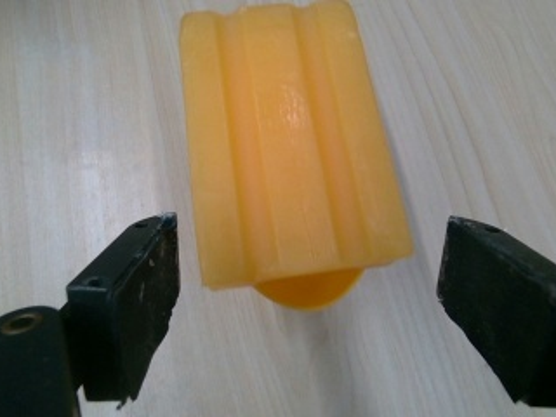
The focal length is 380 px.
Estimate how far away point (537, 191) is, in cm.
22.4
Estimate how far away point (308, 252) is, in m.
0.125
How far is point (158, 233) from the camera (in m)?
0.085
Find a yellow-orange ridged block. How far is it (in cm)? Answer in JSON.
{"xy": [299, 216], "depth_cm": 12.8}
